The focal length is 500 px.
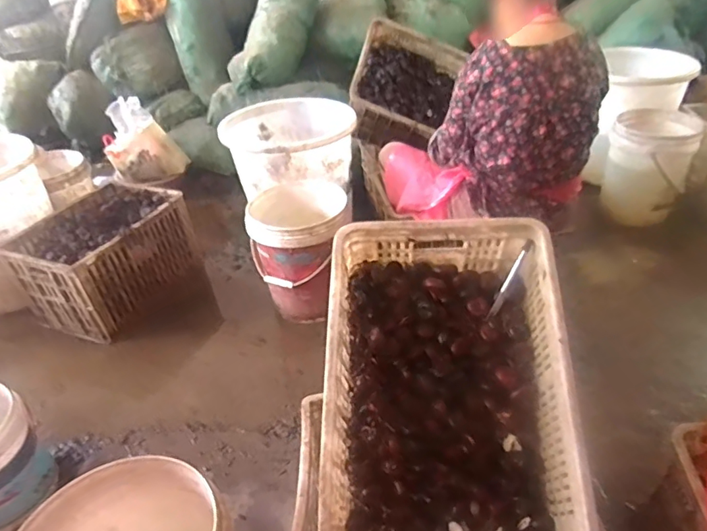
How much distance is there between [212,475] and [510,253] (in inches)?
34.47

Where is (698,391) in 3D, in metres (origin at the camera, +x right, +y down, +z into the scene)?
(0.875, 0.318, 1.193)

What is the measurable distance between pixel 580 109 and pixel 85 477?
4.301 ft

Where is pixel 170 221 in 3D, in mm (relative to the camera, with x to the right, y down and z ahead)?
(-643, -151, 1857)

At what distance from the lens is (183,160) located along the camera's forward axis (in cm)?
259.6

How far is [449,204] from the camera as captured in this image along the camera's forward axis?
1483 millimetres

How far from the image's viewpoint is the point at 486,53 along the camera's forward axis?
128.2cm

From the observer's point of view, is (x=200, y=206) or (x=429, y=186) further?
(x=200, y=206)

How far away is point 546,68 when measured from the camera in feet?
4.090

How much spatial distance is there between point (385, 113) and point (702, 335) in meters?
1.295

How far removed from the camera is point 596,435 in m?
1.157

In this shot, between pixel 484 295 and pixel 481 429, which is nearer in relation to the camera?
pixel 481 429

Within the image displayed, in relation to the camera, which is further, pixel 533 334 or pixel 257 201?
pixel 257 201

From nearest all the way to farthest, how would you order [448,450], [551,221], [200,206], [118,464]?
1. [448,450]
2. [118,464]
3. [551,221]
4. [200,206]

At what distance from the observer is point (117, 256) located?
1.666 meters

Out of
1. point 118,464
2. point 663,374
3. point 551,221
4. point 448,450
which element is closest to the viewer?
point 448,450

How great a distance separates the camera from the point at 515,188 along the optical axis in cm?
131.9

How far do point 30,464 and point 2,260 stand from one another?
0.757m

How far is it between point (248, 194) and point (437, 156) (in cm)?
74.2

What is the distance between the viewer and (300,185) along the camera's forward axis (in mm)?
1656

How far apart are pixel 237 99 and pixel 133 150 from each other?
0.607m

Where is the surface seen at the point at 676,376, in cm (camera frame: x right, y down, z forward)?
(84.9, 29.0, 124.2)

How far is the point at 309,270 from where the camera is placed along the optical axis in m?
1.547
